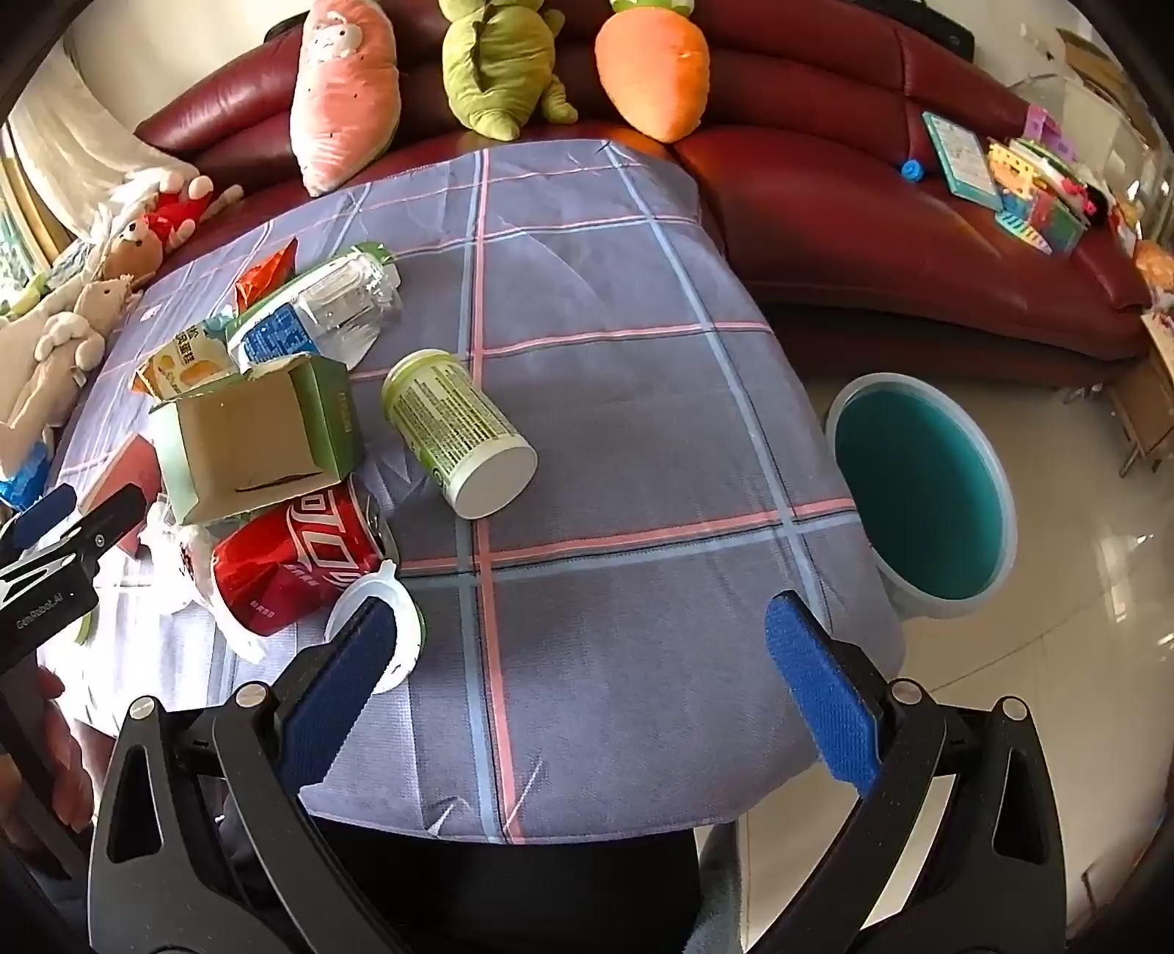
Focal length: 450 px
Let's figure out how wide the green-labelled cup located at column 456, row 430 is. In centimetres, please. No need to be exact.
Approximately 5 cm.
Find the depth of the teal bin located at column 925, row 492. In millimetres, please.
Approximately 393 mm.
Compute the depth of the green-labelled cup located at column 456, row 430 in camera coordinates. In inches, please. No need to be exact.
Approximately 8 in.
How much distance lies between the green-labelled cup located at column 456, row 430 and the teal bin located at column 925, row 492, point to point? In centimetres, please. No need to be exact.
Approximately 48 cm.
